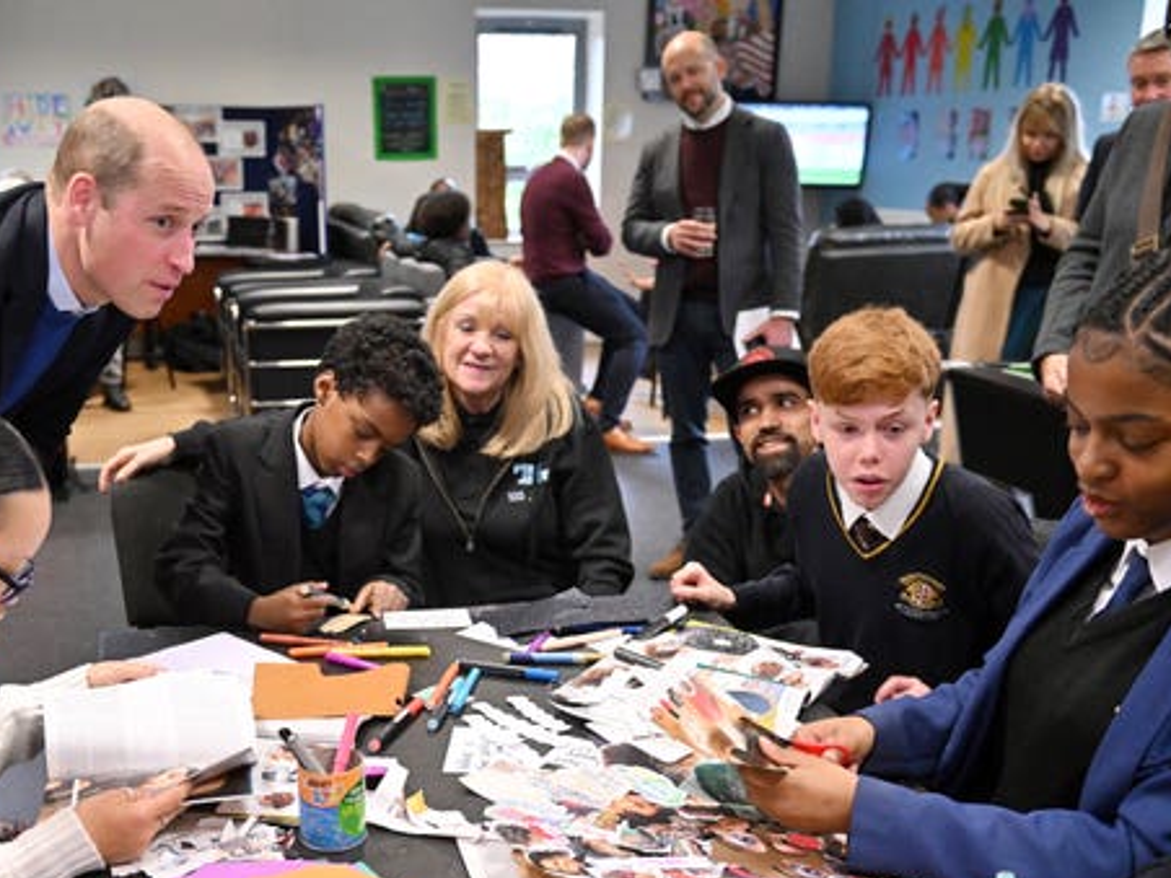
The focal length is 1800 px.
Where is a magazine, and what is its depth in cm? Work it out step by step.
Pixel: (151, 729)
Edge pixels: (45, 739), (252, 718)
Size in pixels = sqrt((252 - 45)**2 + (739 - 718)**2) = 208 px
Actual size ~ 25.7 cm
Distance from the camera = focal length * actual size / size in pixels = 1800 * 25.7 / 208 = 222.4 cm
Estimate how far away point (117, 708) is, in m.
2.249
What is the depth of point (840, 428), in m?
2.881
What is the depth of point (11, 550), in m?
2.122
